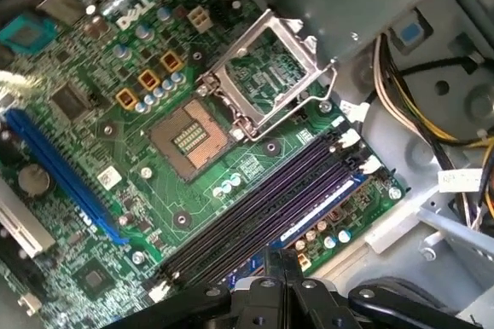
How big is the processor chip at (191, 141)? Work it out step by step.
True size ≈ 4.0 cm
Edges: (170, 114), (209, 163)
Size in the image = sqrt((209 - 170)^2 + (163 - 114)^2) = 63 px
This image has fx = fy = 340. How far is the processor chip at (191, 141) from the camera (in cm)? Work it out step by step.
Depth = focal length * true size / size in the image = 340 * 4.0 / 63 = 21.6 cm
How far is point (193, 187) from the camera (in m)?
0.218
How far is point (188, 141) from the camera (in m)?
0.216
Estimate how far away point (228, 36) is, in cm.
21.2
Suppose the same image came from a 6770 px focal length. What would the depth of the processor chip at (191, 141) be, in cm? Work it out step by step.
Depth = focal length * true size / size in the image = 6770 * 4.0 / 63 = 429.8 cm
